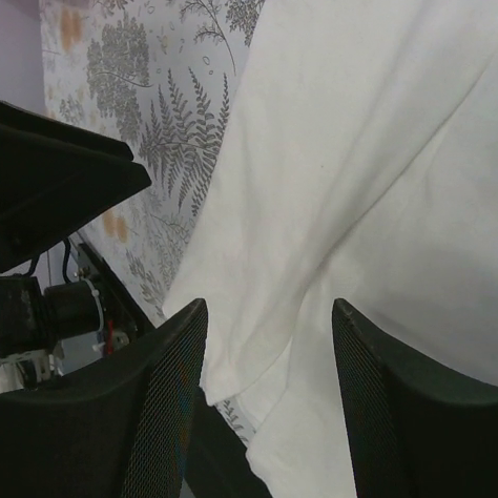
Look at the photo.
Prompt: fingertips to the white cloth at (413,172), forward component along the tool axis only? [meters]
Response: Roughly 0.045 meters.

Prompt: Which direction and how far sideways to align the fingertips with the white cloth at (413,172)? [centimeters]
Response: 5.5 centimeters right.

